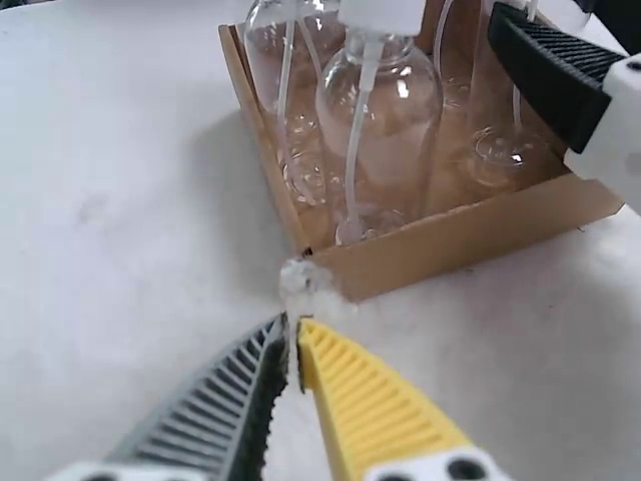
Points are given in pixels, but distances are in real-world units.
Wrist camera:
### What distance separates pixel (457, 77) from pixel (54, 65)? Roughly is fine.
285 mm

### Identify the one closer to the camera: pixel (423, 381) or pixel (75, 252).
Pixel (423, 381)

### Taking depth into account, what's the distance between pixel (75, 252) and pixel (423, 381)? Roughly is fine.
179 mm

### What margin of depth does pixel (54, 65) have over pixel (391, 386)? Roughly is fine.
233 mm

